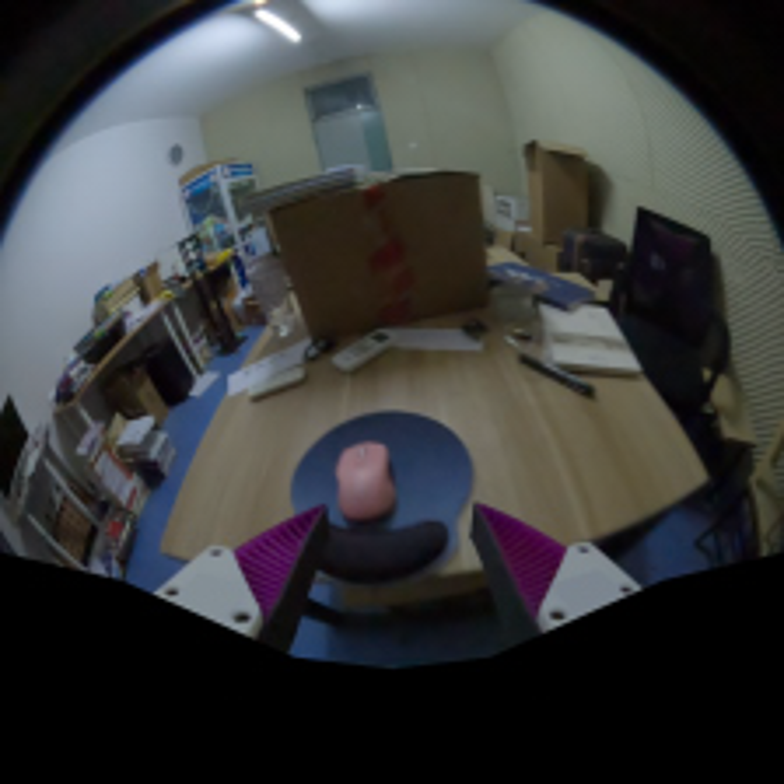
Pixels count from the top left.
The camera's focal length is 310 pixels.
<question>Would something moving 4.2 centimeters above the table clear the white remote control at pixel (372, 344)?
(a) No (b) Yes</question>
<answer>b</answer>
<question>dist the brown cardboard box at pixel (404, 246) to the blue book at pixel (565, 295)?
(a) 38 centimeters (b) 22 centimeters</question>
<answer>a</answer>
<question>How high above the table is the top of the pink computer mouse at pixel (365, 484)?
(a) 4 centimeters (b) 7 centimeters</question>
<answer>a</answer>
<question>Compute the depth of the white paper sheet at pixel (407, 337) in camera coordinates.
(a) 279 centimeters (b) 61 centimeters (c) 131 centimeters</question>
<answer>b</answer>
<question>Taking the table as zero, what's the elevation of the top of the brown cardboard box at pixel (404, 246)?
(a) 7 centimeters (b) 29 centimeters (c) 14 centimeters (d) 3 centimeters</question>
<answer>b</answer>
